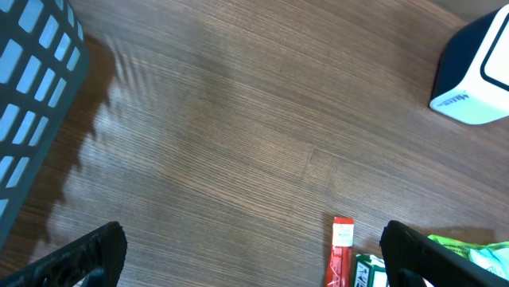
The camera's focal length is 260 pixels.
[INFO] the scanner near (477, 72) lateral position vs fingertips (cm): right by 26
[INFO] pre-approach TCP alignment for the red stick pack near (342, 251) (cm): right by 10, down by 18
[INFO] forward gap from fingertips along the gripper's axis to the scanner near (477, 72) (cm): 24
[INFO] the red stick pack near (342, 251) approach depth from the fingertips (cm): 15
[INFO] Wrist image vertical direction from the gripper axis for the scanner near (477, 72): up
